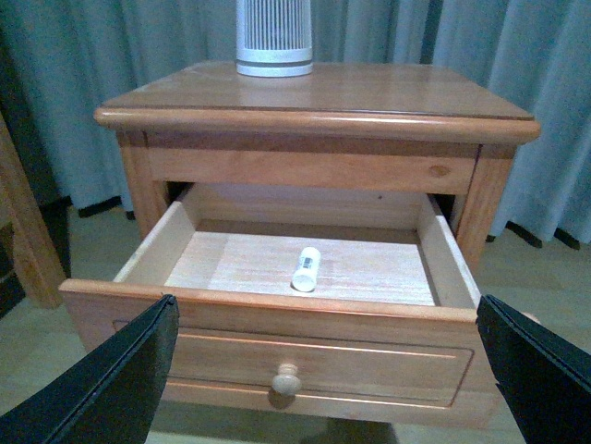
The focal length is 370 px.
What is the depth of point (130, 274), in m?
0.37
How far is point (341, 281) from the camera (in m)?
0.47
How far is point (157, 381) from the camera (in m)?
0.09
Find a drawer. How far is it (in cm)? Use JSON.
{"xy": [232, 305], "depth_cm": 28.5}
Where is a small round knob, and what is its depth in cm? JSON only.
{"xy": [286, 378], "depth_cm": 31.6}
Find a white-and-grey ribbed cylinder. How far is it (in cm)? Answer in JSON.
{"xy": [274, 38], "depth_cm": 56.2}
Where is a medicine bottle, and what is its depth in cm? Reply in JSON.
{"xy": [306, 268], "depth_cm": 47.8}
